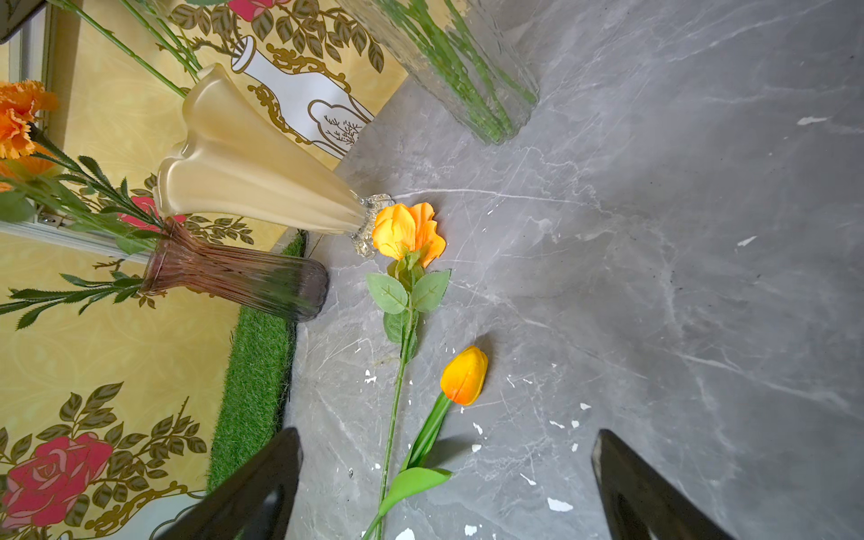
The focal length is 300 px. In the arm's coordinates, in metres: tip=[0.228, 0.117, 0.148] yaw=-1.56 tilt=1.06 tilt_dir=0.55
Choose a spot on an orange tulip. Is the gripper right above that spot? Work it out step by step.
Orange tulip: at (463, 377)
Going straight down, the gripper lands at: (597, 425)
Offset right in the picture ≈ -0.085 m
Offset up in the picture ≈ 0.028 m
Picture right, in the arm's axes = (cos(yaw), sin(yaw)) = (cos(-1.56), sin(-1.56)) = (0.011, -1.000)
Picture up, in the arm's axes = (-sin(yaw), cos(yaw)) = (1.000, 0.011)
Move = offset right × picture right + offset up × picture up = -0.085 × (0.011, -1.000) + 0.028 × (1.000, 0.011) = (0.027, 0.085) m
New position = tip + move = (0.228, 0.117) + (0.027, 0.085) = (0.255, 0.202) m
Length of the move = √(0.027² + 0.085²) = 0.089 m
Lined up (within 0.02 m)? 0.089 ≥ 0.02, so no
